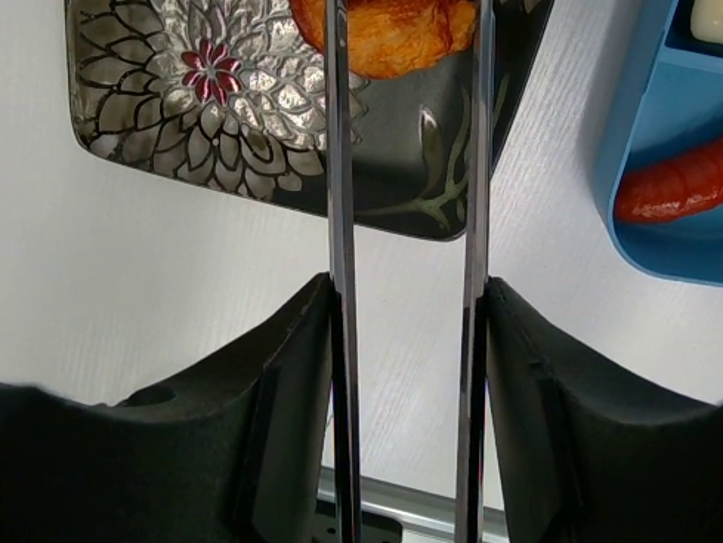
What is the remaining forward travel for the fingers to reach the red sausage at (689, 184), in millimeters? Approx. 97 millimeters.
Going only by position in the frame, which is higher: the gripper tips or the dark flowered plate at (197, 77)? The dark flowered plate at (197, 77).
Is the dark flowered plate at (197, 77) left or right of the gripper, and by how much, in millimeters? 102 millimeters to the left.
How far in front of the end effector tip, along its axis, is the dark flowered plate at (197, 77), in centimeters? Approx. 13.7 centimeters.
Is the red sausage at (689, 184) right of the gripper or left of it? Right.
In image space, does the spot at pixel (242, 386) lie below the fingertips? Yes.
